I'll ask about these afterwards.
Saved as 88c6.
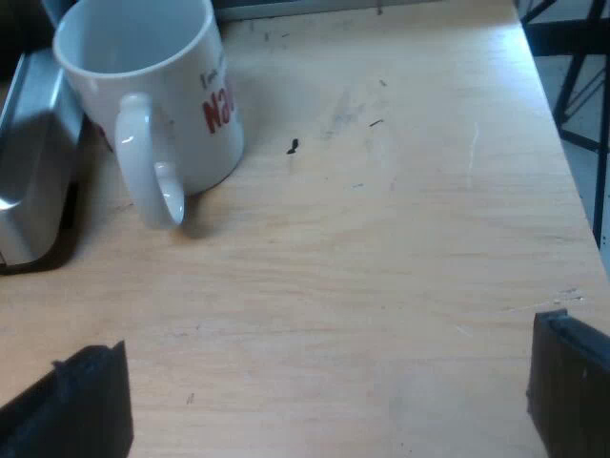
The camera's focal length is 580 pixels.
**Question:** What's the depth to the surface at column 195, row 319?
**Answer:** The surface at column 195, row 319 lies at roughly 30.9 centimetres from the camera.

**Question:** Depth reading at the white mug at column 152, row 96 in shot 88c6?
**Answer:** Looking through the camera, the white mug at column 152, row 96 in shot 88c6 is about 28.6 centimetres away.

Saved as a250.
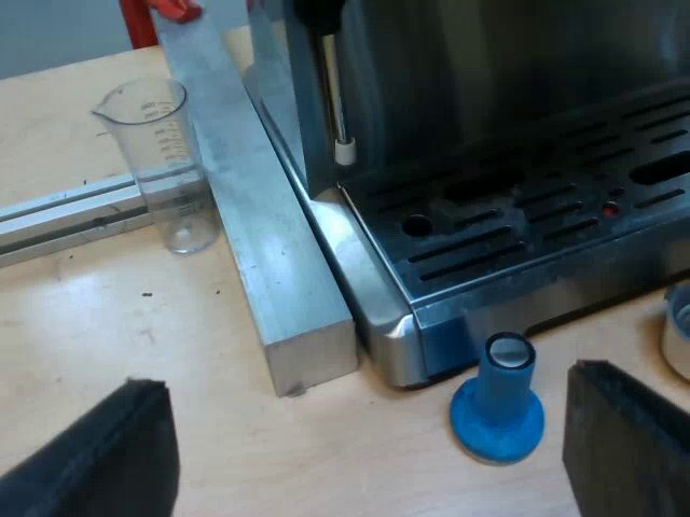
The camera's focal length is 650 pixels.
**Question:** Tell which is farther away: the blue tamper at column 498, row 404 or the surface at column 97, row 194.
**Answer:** Of the blue tamper at column 498, row 404 and the surface at column 97, row 194, the camera is farther from the surface at column 97, row 194.

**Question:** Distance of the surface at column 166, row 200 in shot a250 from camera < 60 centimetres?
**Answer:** Yes

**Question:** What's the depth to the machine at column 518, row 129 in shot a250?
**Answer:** The z-distance from the camera to the machine at column 518, row 129 in shot a250 is 45.1 centimetres.

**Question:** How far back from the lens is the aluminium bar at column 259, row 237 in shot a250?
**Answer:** The aluminium bar at column 259, row 237 in shot a250 lies at roughly 40.6 centimetres from the camera.

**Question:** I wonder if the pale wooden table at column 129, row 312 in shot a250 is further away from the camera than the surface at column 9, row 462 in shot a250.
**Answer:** Yes

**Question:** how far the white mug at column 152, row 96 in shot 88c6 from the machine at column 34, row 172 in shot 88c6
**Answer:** A string stretched from the white mug at column 152, row 96 in shot 88c6 to the machine at column 34, row 172 in shot 88c6 would measure 8.0 centimetres.

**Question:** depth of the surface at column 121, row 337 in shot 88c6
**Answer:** The depth of the surface at column 121, row 337 in shot 88c6 is 30.6 centimetres.

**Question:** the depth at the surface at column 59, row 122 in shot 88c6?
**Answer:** Seen from the camera, the surface at column 59, row 122 in shot 88c6 lies at a depth of 33.7 centimetres.

